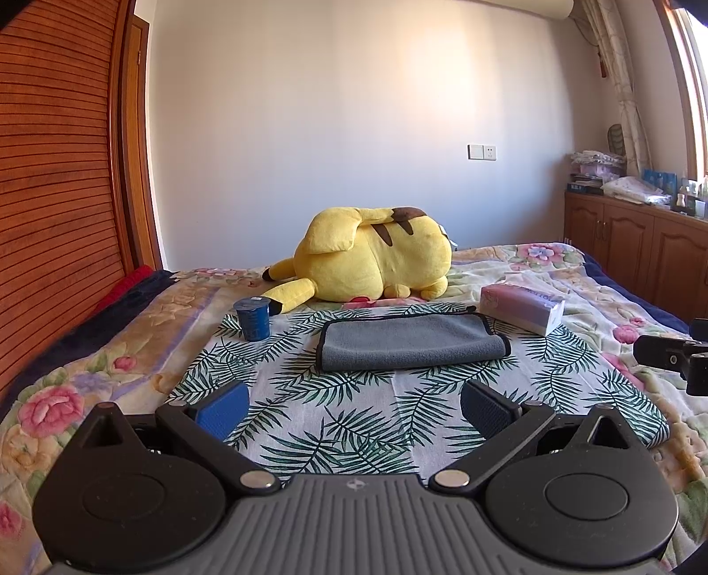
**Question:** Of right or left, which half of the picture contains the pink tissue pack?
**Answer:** Right.

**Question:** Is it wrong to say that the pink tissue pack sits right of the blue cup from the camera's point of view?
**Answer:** No.

